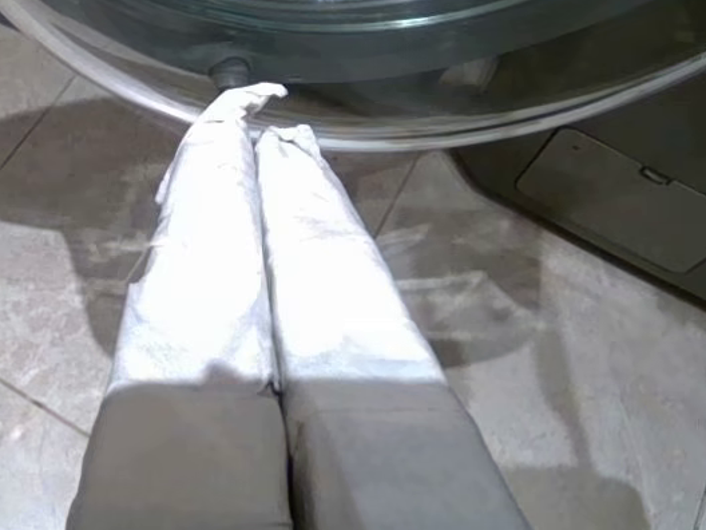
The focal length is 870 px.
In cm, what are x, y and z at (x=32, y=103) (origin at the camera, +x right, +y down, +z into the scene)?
(-31.1, -15.6, 80.5)

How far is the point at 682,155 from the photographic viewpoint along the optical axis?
28.08 inches

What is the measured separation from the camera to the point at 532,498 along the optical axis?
2.496 feet

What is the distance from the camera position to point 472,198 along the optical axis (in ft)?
2.834

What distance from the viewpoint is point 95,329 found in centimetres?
73.2

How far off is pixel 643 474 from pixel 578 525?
75 mm

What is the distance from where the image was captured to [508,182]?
83.3cm

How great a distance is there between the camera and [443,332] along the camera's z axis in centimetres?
80.1

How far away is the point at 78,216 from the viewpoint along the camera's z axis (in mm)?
770

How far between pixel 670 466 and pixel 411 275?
256 millimetres

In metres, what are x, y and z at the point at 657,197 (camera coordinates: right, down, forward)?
(0.235, -0.057, 0.763)

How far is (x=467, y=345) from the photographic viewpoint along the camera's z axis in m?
0.804

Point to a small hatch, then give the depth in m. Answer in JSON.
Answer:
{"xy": [631, 202], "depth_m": 0.778}
